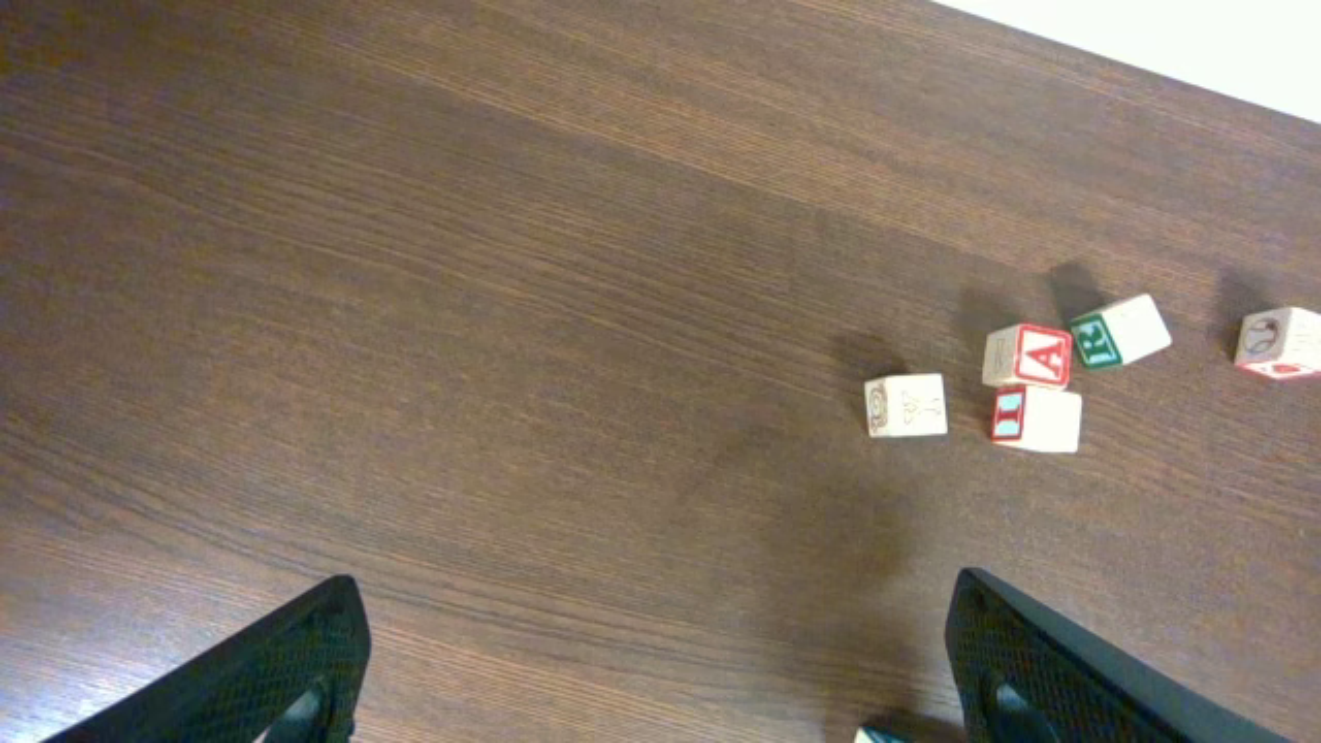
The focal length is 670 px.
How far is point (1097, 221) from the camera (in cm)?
39.5
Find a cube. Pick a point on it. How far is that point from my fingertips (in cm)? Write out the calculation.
Where the fingertips would meet: at (655, 610), depth ≈ 9.5 cm
Cube: at (905, 399), depth ≈ 34.1 cm
Ahead = object depth - fingertip depth = 34.1 - 9.5 = 24.6 cm
Right of the fingertips ≈ 12.5 cm
Down from the fingertips ≈ -2.0 cm
Total distance = √(ahead² + right² + down²) = √(24.6² + 12.5² + (-2.0)²) = 27.7 cm
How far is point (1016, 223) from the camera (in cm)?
39.1
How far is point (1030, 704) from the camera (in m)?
0.077
